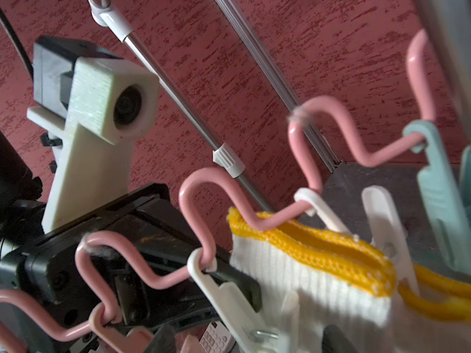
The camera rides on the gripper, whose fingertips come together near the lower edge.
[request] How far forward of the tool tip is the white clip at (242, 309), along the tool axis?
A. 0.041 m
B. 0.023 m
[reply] B. 0.023 m
